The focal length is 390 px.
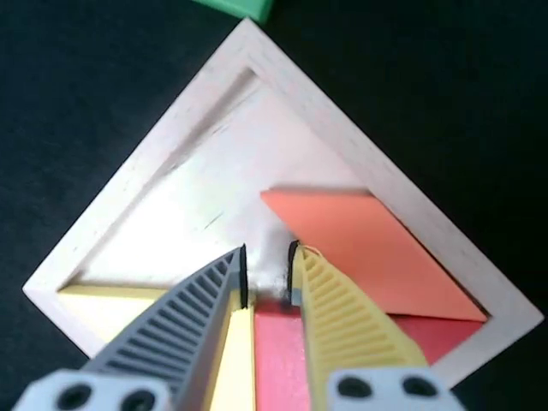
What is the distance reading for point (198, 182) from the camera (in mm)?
139

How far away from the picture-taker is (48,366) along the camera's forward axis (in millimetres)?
171

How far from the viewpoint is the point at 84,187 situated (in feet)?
0.483

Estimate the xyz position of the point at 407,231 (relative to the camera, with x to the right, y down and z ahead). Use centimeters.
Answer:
(4.6, 1.0, 12.7)

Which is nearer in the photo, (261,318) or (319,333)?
(319,333)

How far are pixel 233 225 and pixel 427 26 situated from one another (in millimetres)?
90

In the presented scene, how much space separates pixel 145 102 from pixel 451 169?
10.4cm

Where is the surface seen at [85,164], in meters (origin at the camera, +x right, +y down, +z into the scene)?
(-0.067, -0.013, 0.145)

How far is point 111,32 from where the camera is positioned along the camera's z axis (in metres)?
0.133

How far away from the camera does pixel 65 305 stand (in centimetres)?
15.3

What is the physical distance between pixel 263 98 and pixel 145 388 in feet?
0.299

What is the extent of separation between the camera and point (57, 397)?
6.9 centimetres

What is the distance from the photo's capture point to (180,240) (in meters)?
0.146

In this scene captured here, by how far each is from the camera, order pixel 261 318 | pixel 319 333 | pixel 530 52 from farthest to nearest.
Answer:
pixel 261 318, pixel 530 52, pixel 319 333

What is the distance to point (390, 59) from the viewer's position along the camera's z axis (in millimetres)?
120

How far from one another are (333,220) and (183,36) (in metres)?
0.079

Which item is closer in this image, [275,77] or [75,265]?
[275,77]

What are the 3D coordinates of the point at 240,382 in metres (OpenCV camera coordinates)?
(-0.009, 0.068, 0.147)

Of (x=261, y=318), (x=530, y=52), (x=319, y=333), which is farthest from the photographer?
(x=261, y=318)

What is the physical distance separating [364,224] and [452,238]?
27 mm

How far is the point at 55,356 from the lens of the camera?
6.64 inches

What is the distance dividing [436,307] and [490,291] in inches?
0.68
